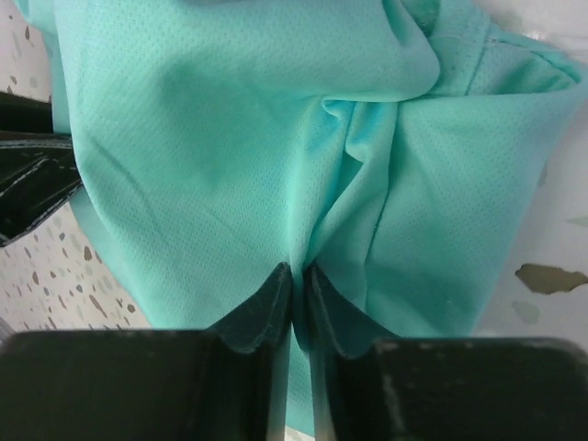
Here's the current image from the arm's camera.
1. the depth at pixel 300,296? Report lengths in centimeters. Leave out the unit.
13.3
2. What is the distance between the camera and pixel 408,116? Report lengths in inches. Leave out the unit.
4.6
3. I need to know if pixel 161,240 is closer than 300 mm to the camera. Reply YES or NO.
YES
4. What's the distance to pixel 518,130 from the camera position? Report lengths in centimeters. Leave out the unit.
10.0
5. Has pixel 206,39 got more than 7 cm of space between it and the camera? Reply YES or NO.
YES
